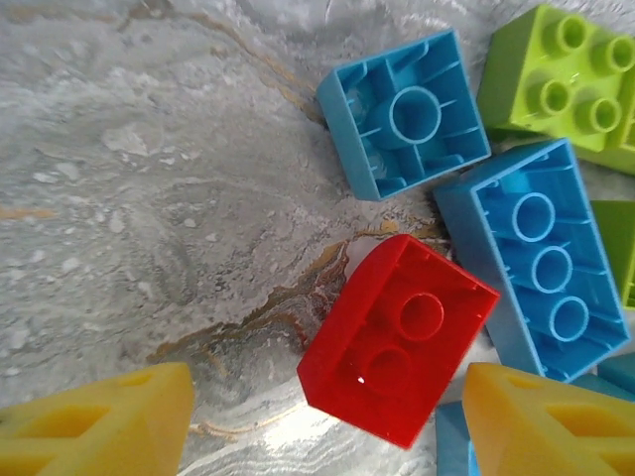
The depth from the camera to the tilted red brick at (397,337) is 10.0 cm.
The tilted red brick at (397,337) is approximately 3.6 cm in width.
